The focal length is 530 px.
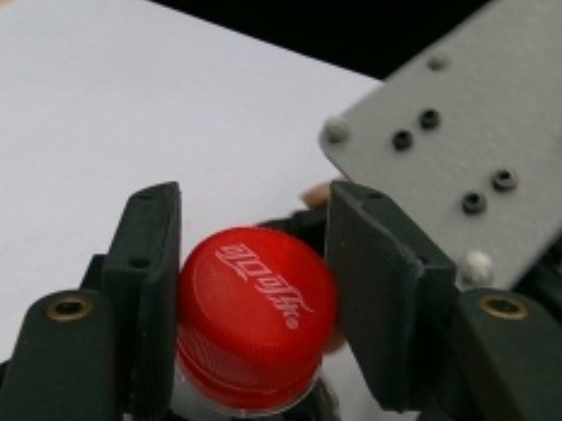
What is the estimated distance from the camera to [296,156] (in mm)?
422

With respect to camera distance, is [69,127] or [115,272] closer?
[115,272]

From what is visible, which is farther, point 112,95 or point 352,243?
point 112,95

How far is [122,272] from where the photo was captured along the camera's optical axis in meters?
0.077

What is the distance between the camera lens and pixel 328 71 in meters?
0.511

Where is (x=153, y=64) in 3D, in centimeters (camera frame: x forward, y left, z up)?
(47.4, 11.7, 13.4)

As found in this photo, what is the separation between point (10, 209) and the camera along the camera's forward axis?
336 millimetres

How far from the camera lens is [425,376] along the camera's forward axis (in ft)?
0.285

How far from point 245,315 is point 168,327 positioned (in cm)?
1.5

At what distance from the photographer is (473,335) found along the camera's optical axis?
72 mm

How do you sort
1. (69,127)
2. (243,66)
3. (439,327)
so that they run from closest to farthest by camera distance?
(439,327), (69,127), (243,66)

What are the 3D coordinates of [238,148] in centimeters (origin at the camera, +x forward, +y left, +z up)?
(41.6, 3.4, 4.9)

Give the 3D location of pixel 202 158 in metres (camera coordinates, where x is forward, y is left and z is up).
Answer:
(0.402, 0.061, 0.040)

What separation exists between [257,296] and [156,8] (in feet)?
1.684

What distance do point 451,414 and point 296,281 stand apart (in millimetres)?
36

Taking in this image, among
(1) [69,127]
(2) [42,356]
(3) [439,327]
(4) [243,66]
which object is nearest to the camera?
(2) [42,356]

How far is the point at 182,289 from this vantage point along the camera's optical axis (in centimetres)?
9.6

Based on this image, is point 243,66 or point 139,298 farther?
point 243,66

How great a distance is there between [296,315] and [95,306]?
0.038 m

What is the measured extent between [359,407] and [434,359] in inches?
8.82

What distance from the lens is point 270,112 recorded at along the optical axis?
0.454 m

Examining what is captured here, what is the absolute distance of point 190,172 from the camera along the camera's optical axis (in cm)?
38.9

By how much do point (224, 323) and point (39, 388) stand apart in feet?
0.132
